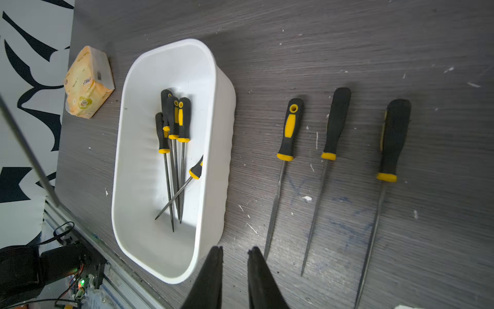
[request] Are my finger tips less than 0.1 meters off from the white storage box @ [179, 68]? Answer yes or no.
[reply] No.
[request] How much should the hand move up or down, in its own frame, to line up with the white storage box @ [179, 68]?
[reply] Up by 0.082 meters.
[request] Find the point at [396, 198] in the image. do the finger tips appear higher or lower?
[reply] Lower.
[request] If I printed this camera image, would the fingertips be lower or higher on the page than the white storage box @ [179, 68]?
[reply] Lower.
